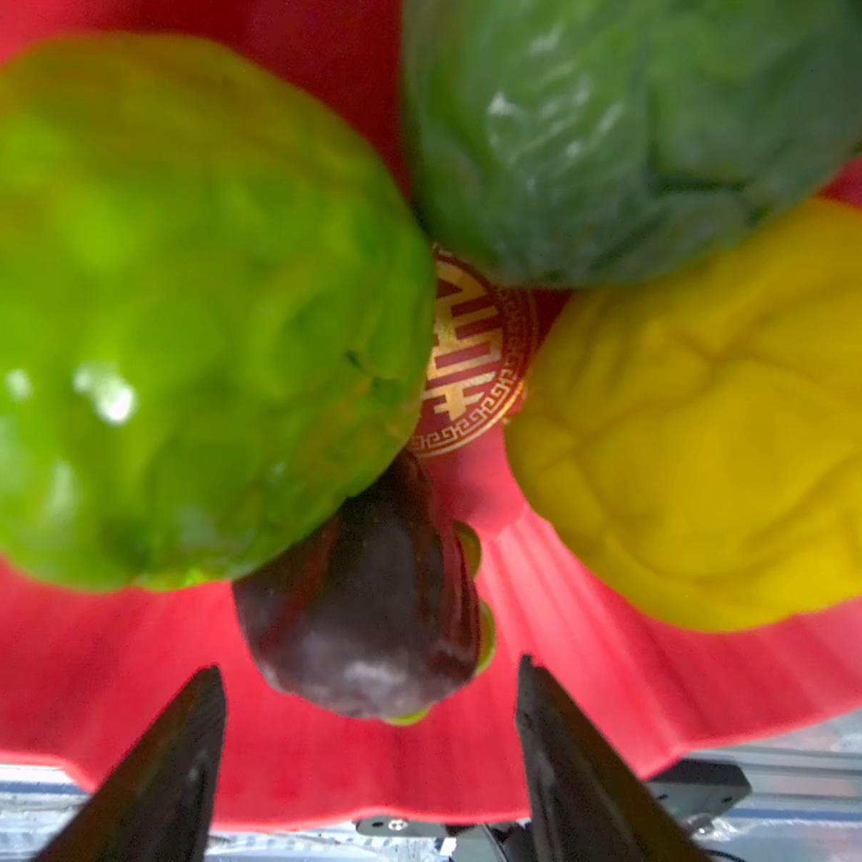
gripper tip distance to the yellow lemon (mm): 78
